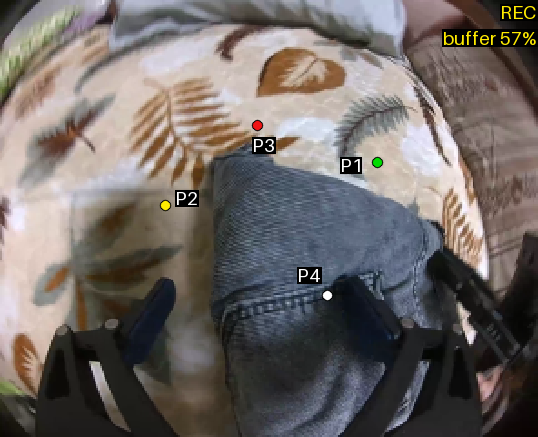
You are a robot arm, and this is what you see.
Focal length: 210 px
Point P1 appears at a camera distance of 0.190 m.
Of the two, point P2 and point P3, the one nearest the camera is point P2.
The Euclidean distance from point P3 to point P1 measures 0.133 m.
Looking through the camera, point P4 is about 0.099 m away.
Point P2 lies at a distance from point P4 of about 0.124 m.
